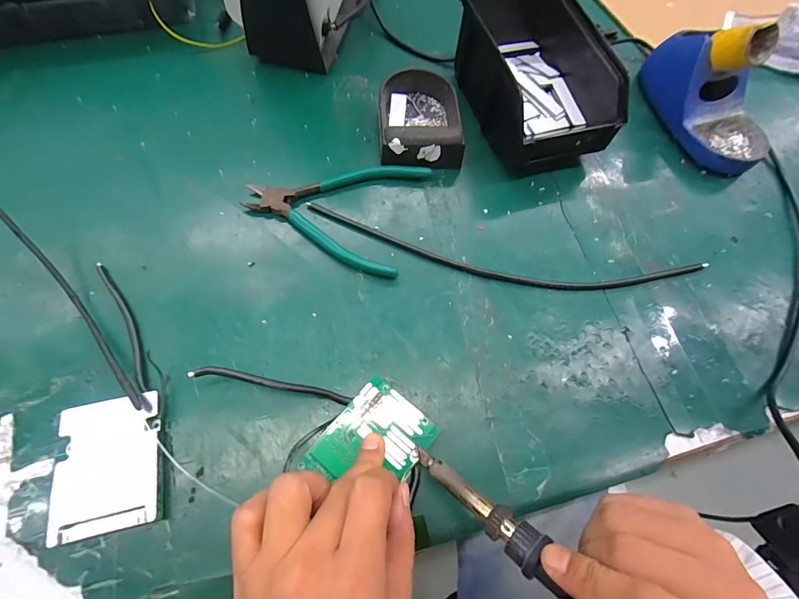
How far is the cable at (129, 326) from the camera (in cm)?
29.1
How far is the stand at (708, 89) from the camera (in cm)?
38.0
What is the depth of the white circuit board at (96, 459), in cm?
25.2
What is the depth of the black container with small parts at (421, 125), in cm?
37.1
